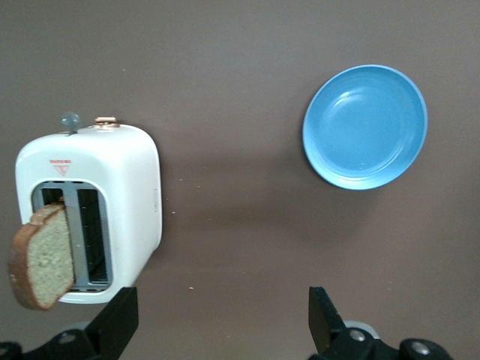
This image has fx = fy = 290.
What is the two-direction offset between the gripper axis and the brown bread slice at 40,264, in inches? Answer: You'd move 8.1 in to the left and 1.5 in down.
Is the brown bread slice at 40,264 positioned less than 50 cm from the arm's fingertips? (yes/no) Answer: yes
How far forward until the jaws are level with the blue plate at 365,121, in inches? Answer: About 12.9 in.
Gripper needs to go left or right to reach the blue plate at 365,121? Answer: My answer: right.
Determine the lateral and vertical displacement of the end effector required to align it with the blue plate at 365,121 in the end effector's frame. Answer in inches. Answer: To line the gripper up with the blue plate at 365,121 in its own frame, it should move 8.4 in to the right and 5.3 in up.
